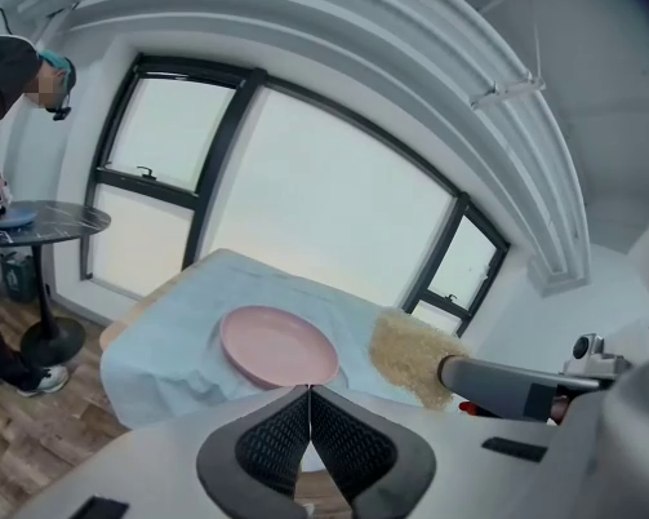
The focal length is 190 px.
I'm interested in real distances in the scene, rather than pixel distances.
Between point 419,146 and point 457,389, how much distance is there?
1446 mm

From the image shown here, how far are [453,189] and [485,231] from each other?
0.55m

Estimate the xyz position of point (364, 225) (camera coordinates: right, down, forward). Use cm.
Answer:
(27.4, -23.7, 133.7)

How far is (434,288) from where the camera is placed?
1579mm

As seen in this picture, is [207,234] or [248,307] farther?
[207,234]

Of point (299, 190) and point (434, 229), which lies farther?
point (434, 229)

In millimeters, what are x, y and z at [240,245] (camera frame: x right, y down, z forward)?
(-536, -97, 1192)

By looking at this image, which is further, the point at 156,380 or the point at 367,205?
the point at 367,205

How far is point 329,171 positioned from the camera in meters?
1.21

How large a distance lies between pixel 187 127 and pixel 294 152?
2.257 feet

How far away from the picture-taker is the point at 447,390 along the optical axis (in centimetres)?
11.1

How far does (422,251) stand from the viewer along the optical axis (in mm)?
1484

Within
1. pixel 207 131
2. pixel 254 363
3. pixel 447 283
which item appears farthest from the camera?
pixel 447 283

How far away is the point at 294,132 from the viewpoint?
1.11 m

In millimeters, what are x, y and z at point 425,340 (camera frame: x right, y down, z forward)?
(78, 60, 133)

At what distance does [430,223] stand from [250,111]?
1447 mm

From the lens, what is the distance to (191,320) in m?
0.32

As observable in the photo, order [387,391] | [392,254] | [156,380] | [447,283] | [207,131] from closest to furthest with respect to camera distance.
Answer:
[156,380] < [387,391] < [207,131] < [392,254] < [447,283]

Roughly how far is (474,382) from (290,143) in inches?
52.33

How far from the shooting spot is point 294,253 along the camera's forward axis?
1.28m

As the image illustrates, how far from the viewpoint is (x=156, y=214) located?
98.2 centimetres

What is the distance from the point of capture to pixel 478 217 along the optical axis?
1.45m

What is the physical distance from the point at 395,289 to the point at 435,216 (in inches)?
26.01
